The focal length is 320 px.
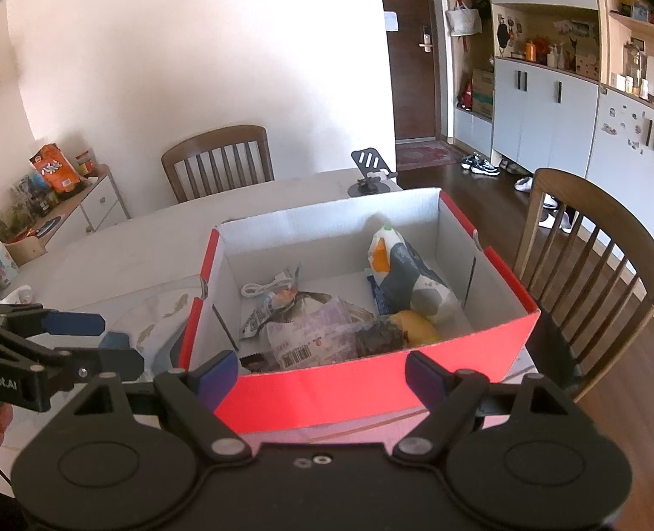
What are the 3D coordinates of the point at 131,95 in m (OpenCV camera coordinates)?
(-0.801, -0.716, 0.990)

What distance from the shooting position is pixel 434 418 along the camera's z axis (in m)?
0.063

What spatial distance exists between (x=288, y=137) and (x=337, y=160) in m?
0.247

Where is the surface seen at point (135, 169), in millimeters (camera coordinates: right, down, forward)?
(-858, -441, 1192)

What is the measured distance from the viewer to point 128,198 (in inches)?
49.68

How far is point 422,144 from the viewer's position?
2.952 metres

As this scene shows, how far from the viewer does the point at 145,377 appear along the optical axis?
0.328 metres

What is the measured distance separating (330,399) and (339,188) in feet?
1.583

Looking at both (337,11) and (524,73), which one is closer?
(337,11)

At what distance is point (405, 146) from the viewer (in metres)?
2.904

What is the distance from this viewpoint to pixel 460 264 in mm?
340

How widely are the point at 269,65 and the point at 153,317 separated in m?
1.098

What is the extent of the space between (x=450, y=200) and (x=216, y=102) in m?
1.139

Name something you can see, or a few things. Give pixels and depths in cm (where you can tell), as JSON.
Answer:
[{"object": "chair", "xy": [594, 263]}, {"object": "purple packet", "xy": [313, 340], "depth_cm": 26.8}, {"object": "red box", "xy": [373, 386], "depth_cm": 22.5}, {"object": "white cable", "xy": [250, 290]}, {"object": "grey-and-orange pouch", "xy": [411, 272], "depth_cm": 29.3}]

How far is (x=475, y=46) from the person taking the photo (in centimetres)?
212.6

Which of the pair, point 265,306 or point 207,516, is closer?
point 207,516

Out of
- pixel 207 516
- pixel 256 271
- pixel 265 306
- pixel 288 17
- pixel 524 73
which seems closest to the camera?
pixel 207 516

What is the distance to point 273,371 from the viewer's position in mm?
276
